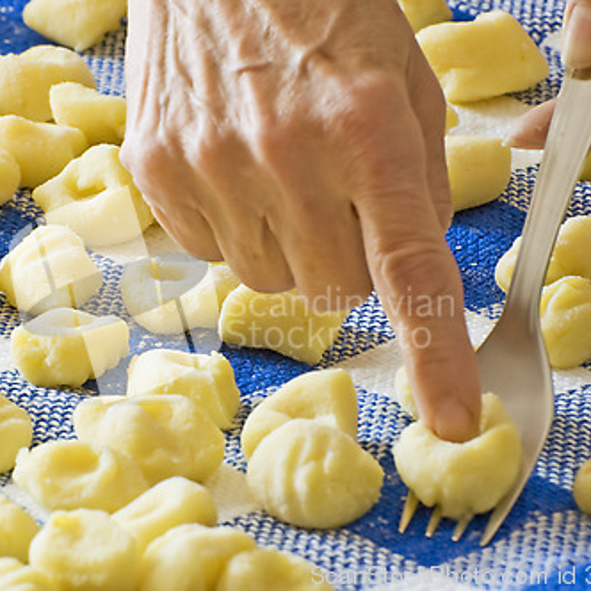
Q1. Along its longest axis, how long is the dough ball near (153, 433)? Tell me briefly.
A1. The maximum extent of the dough ball near (153, 433) is roughly 37 mm.

